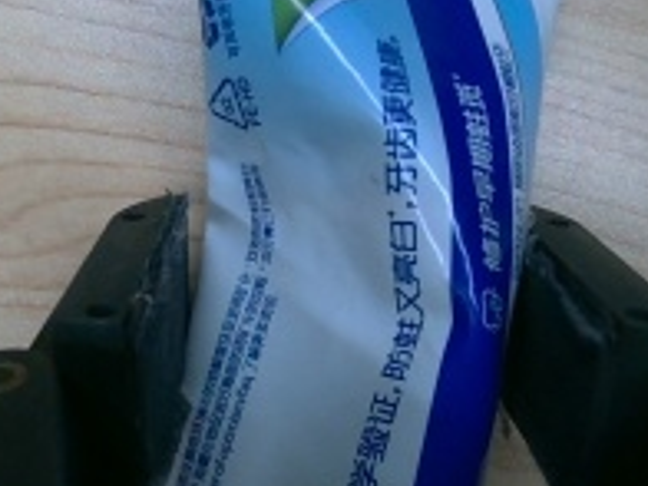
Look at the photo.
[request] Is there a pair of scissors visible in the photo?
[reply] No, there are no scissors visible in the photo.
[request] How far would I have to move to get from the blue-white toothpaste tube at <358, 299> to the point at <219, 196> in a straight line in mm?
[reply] ~21 mm
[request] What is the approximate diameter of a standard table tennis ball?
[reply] About 40 millimetres
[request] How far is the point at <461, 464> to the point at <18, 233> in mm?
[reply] ~73 mm
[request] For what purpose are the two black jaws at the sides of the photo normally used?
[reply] Gripping and holding objects
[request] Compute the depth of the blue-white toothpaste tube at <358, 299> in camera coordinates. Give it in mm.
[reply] ~71 mm
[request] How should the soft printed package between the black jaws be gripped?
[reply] Gently, without squeezing it hard
